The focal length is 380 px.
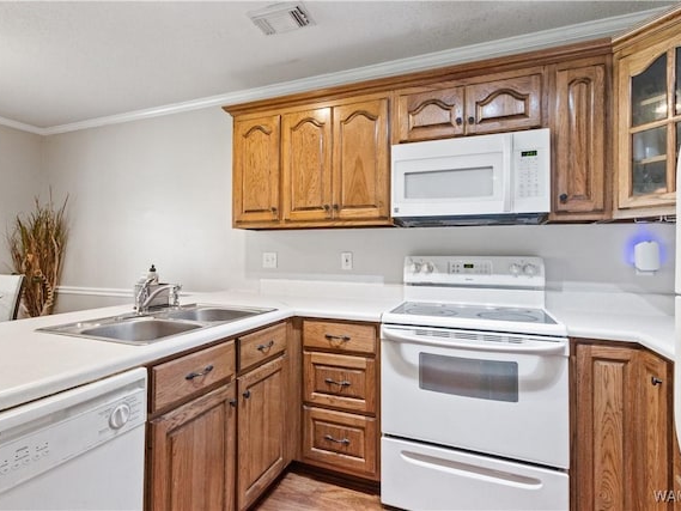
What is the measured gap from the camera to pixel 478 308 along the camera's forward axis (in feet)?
6.81

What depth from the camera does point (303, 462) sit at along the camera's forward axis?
2.01m

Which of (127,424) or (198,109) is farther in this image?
(198,109)

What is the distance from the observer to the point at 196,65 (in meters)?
2.37

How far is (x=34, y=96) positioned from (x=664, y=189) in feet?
13.1

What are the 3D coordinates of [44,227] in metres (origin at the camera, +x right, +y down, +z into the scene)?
(-2.71, -0.25, 3.36)

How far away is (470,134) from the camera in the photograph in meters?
1.94

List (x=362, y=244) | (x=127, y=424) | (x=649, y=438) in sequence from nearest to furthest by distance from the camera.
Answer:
(x=127, y=424) → (x=649, y=438) → (x=362, y=244)

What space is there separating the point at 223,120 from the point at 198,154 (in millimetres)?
339

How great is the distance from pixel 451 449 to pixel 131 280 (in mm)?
2822

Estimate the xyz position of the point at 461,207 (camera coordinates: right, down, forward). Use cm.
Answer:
(60, -24, 191)

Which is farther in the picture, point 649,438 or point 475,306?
point 475,306

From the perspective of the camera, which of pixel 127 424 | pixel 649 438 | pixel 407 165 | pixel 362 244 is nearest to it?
pixel 127 424

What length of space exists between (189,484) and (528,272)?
6.14 ft

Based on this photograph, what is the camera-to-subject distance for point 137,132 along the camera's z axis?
3167 mm

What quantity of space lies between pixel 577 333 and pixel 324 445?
1300mm

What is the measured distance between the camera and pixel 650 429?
139 centimetres

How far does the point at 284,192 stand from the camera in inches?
91.1

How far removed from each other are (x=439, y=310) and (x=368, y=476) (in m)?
0.91

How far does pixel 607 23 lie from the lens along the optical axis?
199 cm

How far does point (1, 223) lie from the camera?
3.24 m

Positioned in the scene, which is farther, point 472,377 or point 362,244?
point 362,244

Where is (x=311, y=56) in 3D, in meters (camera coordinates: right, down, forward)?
(-0.18, -1.20, 2.29)
